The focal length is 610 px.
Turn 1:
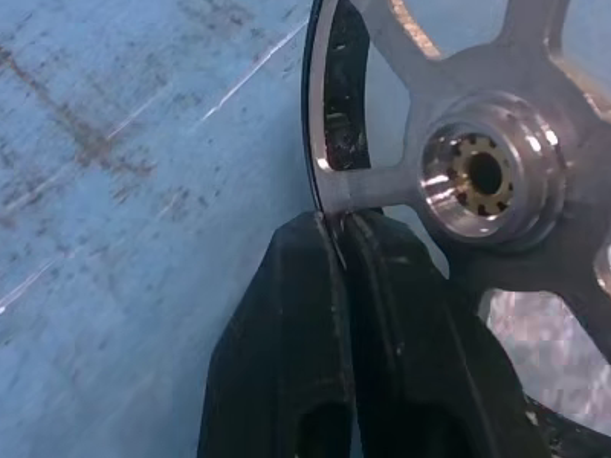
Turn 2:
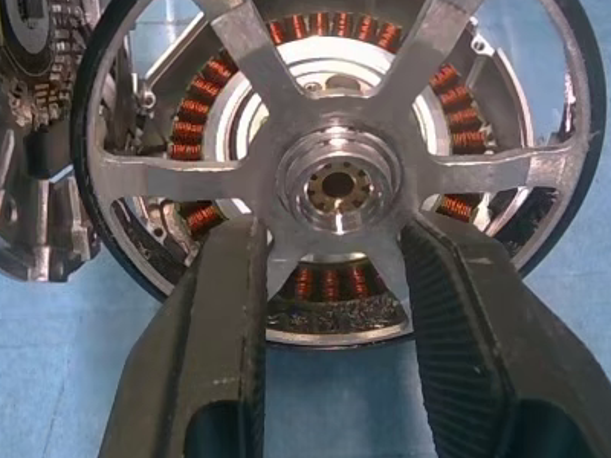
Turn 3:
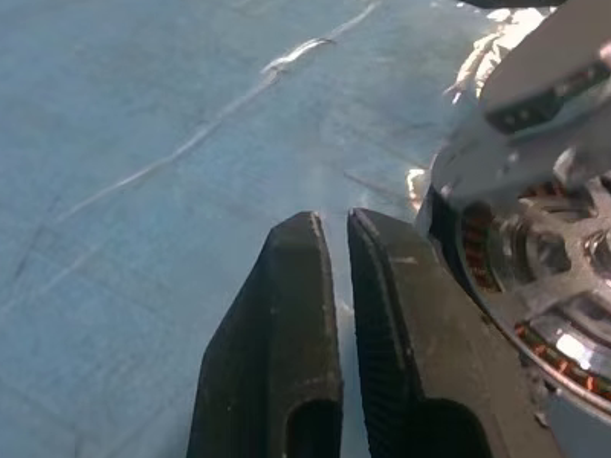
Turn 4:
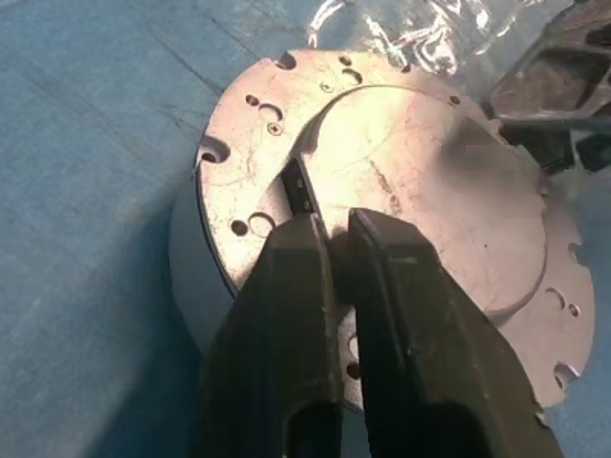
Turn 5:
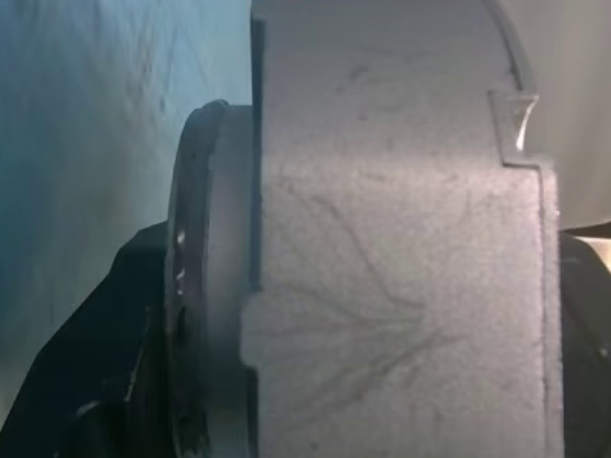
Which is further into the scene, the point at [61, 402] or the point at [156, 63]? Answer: point at [156, 63]
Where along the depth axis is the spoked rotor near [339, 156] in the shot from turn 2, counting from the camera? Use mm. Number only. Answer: 95
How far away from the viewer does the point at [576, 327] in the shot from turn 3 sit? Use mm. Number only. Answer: 129
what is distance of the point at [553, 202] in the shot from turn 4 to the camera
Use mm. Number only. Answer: 139
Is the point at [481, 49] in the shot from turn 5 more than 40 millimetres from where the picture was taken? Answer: yes
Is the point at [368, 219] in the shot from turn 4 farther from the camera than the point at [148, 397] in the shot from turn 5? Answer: yes
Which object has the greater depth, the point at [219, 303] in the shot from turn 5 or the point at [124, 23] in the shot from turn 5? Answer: point at [124, 23] in the shot from turn 5
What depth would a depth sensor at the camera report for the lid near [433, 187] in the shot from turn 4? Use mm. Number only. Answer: 125
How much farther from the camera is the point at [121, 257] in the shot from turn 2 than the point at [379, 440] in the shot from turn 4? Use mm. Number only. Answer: 35
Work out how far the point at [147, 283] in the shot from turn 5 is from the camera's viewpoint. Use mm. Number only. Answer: 76
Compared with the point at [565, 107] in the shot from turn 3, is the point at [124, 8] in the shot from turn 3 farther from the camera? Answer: yes
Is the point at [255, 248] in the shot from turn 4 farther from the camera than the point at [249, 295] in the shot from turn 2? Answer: yes
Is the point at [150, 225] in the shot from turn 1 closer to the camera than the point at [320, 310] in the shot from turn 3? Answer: no
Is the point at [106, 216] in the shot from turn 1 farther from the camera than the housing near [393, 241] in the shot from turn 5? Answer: yes
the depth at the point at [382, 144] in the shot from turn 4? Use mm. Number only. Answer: 125
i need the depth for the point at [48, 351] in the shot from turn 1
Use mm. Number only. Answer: 116
